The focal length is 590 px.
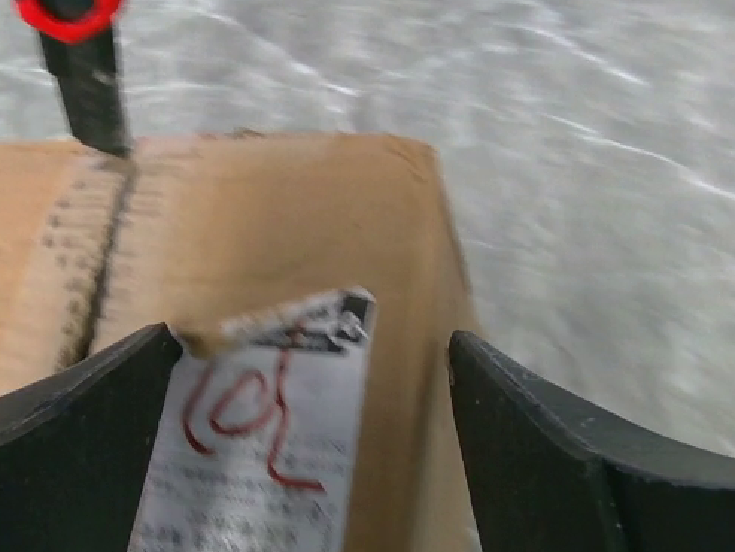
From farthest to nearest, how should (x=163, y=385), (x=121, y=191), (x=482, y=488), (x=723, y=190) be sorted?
(x=723, y=190), (x=121, y=191), (x=163, y=385), (x=482, y=488)

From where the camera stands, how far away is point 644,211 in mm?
329

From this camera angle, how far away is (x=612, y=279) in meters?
0.32

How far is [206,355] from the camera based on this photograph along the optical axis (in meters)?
0.14

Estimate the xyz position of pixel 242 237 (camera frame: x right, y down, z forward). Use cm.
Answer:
(-3.4, -1.0, 15.5)

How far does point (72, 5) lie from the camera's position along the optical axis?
5.44 inches

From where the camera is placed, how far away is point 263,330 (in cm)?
14.4

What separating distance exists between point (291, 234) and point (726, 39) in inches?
13.14

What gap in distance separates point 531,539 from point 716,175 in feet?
1.00

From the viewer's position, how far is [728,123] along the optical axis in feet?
1.10

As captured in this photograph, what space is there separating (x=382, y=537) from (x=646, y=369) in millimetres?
225

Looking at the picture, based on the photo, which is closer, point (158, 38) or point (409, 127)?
point (409, 127)

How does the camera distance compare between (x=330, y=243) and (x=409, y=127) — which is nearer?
(x=330, y=243)

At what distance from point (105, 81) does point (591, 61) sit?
0.31 m

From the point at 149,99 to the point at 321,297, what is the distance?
365 mm

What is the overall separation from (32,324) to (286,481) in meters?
0.09

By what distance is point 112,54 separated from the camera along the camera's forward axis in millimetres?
153

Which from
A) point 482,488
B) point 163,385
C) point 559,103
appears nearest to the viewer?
point 482,488

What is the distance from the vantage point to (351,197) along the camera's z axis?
0.501 ft

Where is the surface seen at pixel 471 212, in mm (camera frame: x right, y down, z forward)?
(61, -38, 351)

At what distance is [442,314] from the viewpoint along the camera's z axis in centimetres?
15.3

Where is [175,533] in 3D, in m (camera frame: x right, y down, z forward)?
(-0.044, 0.059, 0.131)

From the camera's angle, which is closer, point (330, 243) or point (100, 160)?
point (330, 243)
